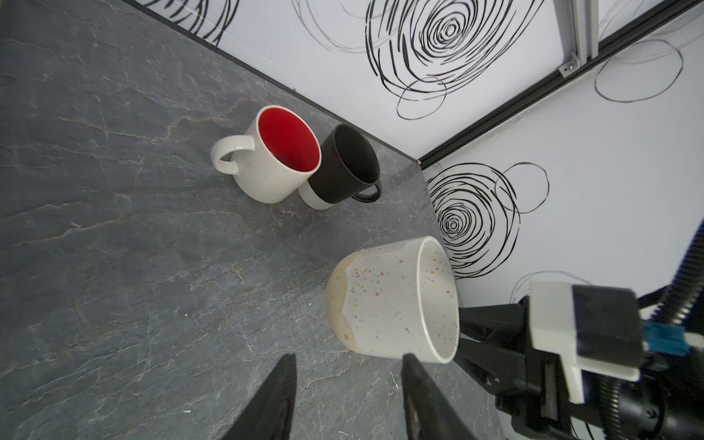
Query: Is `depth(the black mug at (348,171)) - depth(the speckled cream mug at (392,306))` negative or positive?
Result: positive
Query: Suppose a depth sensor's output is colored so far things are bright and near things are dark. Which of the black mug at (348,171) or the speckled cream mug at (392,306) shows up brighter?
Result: the black mug
